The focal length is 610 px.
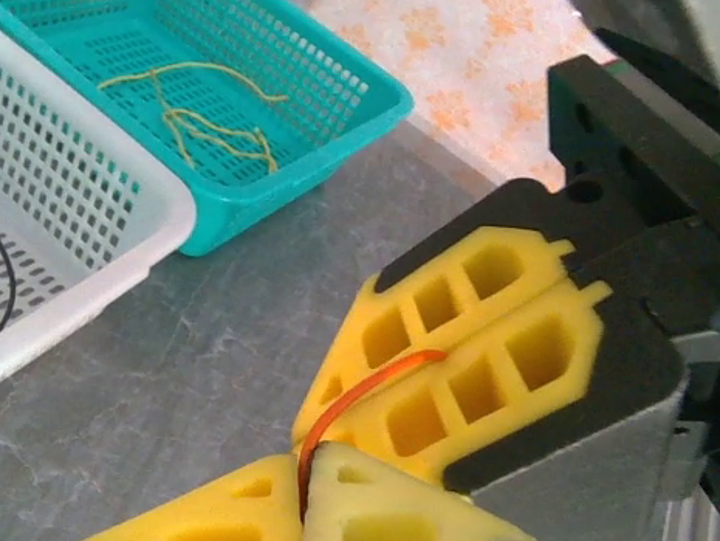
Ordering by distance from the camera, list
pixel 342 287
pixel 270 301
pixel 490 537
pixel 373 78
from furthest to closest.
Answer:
pixel 373 78 > pixel 342 287 > pixel 270 301 > pixel 490 537

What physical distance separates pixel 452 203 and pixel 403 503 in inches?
23.11

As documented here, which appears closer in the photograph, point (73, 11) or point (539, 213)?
point (539, 213)

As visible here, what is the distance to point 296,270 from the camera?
49.2cm

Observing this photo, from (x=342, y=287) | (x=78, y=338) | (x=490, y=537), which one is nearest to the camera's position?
(x=490, y=537)

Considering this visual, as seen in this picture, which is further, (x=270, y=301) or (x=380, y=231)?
(x=380, y=231)

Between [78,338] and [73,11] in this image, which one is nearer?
[78,338]

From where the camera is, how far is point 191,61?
61.2 centimetres

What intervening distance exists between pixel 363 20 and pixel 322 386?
2.164ft

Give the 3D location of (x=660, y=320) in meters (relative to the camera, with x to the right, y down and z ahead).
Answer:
(0.043, 0.007, 0.092)

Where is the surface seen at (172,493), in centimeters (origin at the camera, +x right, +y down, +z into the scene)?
(-10.6, 12.6, 33.9)

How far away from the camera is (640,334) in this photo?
9.3cm

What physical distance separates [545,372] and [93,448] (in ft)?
1.00

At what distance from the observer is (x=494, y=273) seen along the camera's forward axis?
0.12 meters

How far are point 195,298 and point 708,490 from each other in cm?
35.5

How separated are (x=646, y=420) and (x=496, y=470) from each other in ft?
0.07

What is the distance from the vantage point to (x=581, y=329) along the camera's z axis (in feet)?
0.32

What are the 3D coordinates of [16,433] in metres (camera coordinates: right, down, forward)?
(-0.190, 0.090, 0.322)

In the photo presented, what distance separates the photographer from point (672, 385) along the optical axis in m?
0.09

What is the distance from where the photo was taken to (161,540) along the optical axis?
6.5 centimetres

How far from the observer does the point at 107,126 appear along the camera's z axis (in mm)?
352

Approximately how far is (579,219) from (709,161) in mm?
22

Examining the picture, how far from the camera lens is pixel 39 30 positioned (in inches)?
21.12
